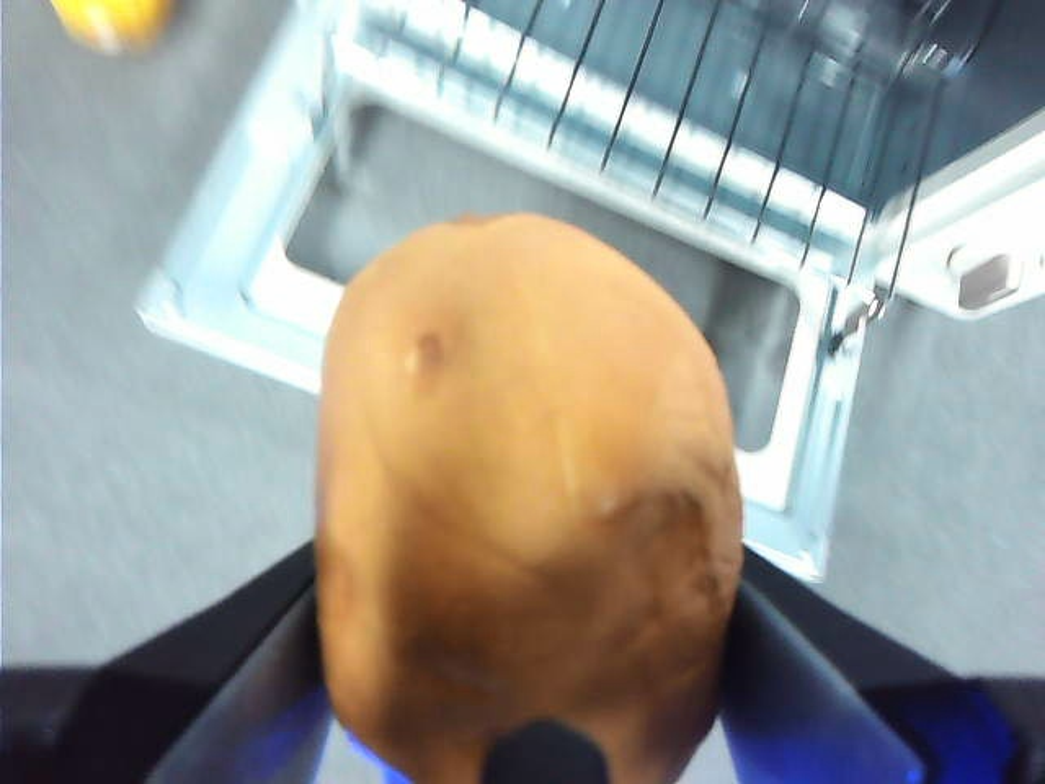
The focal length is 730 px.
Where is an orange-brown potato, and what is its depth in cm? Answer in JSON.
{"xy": [528, 539], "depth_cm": 7.7}
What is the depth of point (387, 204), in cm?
34.9
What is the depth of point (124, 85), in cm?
32.4
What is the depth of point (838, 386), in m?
0.352
